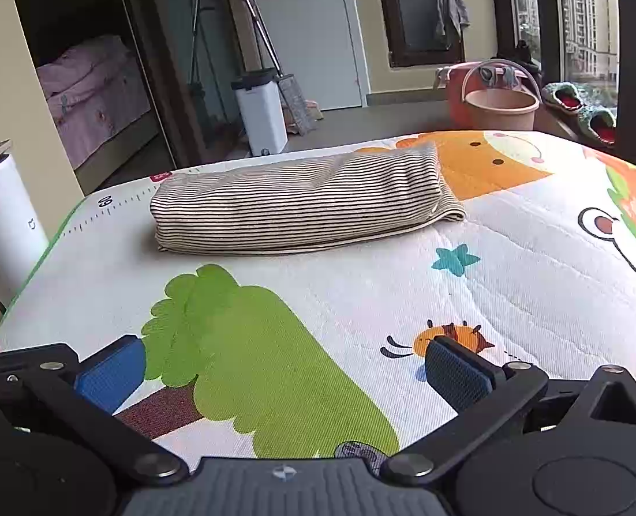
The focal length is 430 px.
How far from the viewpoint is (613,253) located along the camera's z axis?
325 millimetres

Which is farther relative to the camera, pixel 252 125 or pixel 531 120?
pixel 252 125

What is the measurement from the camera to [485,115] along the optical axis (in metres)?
1.418

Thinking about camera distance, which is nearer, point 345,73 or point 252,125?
point 252,125

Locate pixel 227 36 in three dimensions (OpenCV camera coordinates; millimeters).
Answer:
(-496, -1253, 2167)

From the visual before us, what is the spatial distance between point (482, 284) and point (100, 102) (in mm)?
2099

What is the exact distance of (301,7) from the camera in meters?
2.071

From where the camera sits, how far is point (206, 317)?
379 millimetres

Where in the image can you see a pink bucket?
(502, 108)

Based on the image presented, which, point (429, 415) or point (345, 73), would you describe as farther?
point (345, 73)

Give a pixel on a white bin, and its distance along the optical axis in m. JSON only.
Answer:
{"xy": [262, 117], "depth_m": 1.919}

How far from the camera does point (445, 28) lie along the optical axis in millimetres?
2047

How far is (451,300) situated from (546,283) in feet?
0.282

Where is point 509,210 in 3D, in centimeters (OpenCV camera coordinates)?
(20.0, -4.7, 41.5)

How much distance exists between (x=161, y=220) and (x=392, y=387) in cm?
29.1

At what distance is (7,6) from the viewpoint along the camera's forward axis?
2.056ft

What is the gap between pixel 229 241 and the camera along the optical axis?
1.429ft

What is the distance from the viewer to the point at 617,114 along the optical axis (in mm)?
978

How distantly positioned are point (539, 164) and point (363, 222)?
252 mm

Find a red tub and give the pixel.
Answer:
(456,94)
